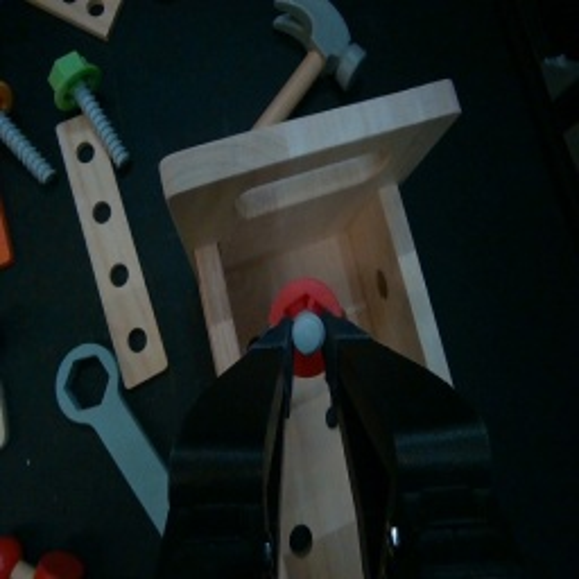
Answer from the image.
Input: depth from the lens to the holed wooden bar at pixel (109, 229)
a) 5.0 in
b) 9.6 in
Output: b
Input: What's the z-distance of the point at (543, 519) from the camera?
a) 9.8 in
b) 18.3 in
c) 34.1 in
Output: a
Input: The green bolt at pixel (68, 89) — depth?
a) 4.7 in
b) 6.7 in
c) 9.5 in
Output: c
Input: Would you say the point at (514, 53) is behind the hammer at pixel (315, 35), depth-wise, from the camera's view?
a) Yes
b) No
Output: a
